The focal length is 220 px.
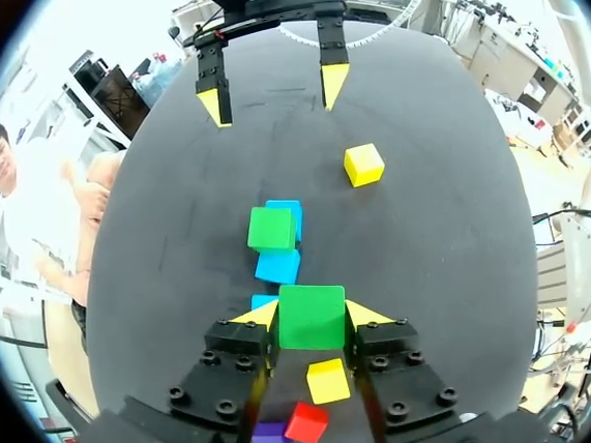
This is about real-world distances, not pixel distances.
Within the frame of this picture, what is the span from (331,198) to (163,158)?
0.844ft

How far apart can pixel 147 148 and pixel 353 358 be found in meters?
0.399

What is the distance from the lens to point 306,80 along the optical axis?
0.296 m

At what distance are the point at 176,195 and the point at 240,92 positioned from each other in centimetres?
19.4

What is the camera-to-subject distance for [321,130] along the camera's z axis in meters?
0.254

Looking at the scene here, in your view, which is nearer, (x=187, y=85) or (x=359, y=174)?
(x=359, y=174)

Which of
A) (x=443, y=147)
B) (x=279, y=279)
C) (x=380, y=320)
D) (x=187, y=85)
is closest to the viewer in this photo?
(x=380, y=320)

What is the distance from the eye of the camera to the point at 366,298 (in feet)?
0.602

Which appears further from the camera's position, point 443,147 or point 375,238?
point 443,147

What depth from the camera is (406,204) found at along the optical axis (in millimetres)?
208

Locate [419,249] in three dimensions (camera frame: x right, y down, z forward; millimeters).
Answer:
(123, 29, 191)

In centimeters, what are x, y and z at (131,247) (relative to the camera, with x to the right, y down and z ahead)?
(-22.5, 3.6, 23.5)

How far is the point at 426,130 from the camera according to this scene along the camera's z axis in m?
0.237

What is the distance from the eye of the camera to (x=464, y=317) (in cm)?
15.8

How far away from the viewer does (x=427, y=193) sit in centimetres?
20.9

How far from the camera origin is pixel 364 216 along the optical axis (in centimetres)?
21.0

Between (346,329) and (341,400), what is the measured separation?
13.7 cm

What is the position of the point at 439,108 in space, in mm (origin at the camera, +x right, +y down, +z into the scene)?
(220, -178, 250)

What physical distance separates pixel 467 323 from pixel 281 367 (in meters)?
0.194

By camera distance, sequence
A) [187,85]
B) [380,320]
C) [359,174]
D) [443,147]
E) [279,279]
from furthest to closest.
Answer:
[187,85], [443,147], [359,174], [279,279], [380,320]

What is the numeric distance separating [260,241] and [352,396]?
0.170 meters

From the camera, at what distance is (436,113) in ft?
0.810

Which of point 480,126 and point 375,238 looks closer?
point 375,238
